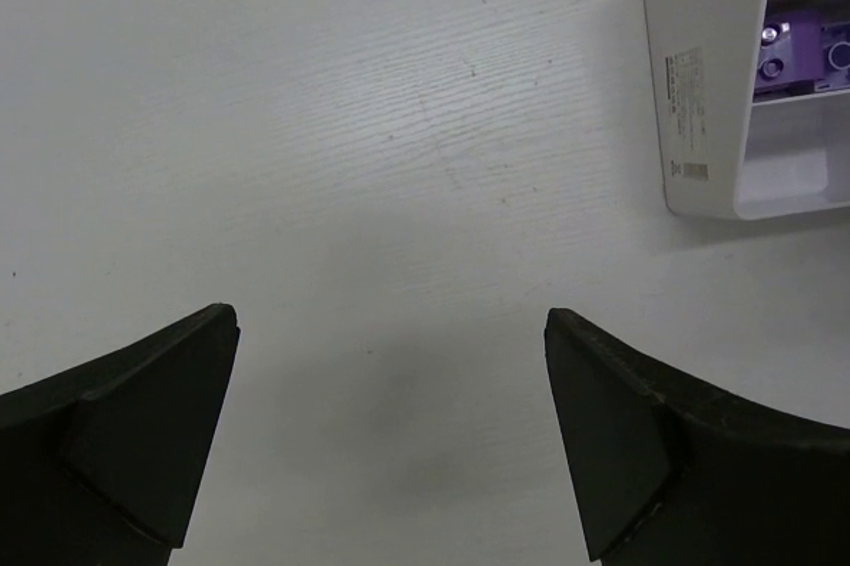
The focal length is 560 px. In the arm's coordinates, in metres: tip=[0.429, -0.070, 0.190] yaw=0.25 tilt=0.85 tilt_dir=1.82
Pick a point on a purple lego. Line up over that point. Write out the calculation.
Purple lego: pixel (789, 66)
Spot straight below the gripper: (401, 276)
Gap right in the image ≈ 0.182 m
Gap up in the image ≈ 0.102 m
Image right, in the arm's axes = (cos(yaw), sin(yaw)) = (cos(0.25), sin(0.25)) = (0.969, 0.247)
Image up, in the arm's axes = (-sin(yaw), cos(yaw)) = (-0.247, 0.969)
Move = gap right · image right + gap up · image up = 0.182 · (0.969, 0.247) + 0.102 · (-0.247, 0.969) = (0.151, 0.144) m
Goal = tip + move = (0.429, -0.070) + (0.151, 0.144) = (0.580, 0.074) m
Length of the move = √(0.151² + 0.144²) = 0.209 m
Lined up before the move (within 0.02 m)? 0.209 ≥ 0.02, so no
